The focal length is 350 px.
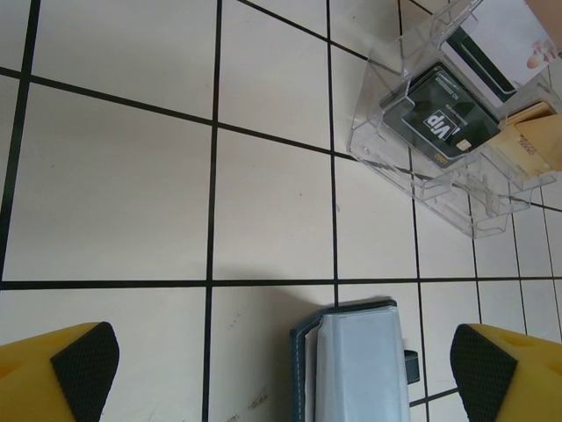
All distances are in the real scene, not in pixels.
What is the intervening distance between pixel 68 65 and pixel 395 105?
21.5cm

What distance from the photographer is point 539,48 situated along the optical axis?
264 mm

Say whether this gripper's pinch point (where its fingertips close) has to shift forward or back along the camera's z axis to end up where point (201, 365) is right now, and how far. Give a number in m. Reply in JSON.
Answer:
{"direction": "forward", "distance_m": 0.101}

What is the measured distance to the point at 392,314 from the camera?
0.267 metres

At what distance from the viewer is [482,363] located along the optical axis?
8.0cm

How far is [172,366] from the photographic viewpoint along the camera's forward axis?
0.611ft

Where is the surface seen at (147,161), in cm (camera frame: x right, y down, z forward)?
(-7.4, -2.9, 19.5)

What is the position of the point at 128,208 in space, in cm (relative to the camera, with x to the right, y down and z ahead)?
(-8.1, -0.2, 18.6)

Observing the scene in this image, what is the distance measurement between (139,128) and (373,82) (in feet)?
0.711

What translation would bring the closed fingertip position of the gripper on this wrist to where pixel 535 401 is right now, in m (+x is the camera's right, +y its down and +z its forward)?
(0.046, 0.001, -0.029)

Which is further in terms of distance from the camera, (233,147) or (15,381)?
(233,147)

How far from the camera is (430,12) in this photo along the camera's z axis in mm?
395

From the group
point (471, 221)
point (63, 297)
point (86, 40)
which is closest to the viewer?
point (63, 297)

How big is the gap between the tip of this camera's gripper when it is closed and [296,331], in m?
0.143

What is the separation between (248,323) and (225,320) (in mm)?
16

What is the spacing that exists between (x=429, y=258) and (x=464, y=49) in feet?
0.584

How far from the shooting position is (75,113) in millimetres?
179

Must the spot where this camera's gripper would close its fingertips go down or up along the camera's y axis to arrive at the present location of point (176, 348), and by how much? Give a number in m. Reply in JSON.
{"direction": "down", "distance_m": 0.040}

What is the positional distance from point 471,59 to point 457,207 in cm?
15.4

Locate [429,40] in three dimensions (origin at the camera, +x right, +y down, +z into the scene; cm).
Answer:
(11.2, -12.9, 25.6)

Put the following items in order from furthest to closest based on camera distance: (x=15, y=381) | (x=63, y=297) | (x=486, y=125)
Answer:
(x=486, y=125) → (x=63, y=297) → (x=15, y=381)

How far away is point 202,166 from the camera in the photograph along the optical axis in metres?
0.213

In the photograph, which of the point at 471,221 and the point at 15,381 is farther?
the point at 471,221

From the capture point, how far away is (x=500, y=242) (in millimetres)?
405

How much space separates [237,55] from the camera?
0.785ft

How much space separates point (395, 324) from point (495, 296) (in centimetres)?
19.0

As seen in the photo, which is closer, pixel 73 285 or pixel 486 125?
pixel 73 285
